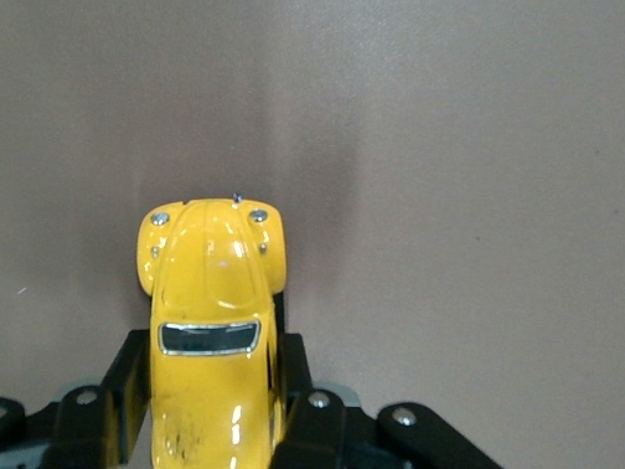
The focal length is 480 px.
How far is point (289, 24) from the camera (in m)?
0.159
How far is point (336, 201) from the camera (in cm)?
16.3
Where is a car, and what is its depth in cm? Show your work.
Position in the image: (212, 345)
Edge pixels: (150, 343), (277, 335)
Apparent span = sqrt((277 - 150)^2 + (343 - 335)^2) = 127 px
Actual span ≈ 3.6 cm
Depth = focal length * actual span / apparent span = 480 * 3.6 / 127 = 13.6 cm
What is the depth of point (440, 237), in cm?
16.3
